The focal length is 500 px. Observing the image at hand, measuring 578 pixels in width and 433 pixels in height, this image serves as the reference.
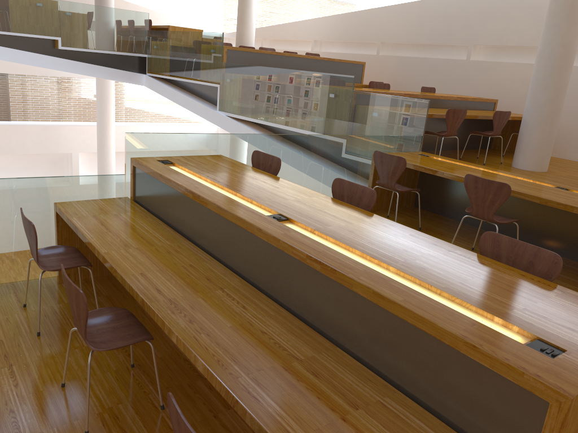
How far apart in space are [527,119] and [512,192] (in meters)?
2.90

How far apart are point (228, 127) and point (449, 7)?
4.69 metres

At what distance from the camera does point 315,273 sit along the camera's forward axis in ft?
6.90

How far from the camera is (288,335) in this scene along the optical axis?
207cm

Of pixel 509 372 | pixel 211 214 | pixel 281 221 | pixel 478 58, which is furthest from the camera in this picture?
pixel 478 58

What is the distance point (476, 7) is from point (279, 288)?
26.8 ft

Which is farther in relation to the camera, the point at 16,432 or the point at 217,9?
the point at 217,9

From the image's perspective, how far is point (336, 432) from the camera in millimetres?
1541

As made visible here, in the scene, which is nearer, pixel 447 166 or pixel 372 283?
pixel 372 283

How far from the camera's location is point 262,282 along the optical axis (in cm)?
244

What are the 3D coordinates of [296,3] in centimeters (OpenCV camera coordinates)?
(19, -541, 1267)

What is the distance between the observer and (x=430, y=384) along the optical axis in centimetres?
168

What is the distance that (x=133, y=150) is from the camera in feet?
12.4

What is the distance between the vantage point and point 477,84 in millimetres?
8811

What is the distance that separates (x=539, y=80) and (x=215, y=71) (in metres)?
4.78

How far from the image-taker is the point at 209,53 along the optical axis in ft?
26.9

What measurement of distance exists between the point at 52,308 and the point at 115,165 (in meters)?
12.4

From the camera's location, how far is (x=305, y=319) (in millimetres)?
2194

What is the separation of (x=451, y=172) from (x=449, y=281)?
2586 mm

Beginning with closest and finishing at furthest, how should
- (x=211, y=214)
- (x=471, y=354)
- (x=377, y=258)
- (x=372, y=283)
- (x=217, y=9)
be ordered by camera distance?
(x=471, y=354) < (x=372, y=283) < (x=377, y=258) < (x=211, y=214) < (x=217, y=9)

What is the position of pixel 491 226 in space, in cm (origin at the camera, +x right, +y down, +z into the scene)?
(195, 10, 483)

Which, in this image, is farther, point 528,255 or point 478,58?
point 478,58

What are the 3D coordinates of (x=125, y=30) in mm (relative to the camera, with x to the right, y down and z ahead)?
(-3077, -3502, 9426)
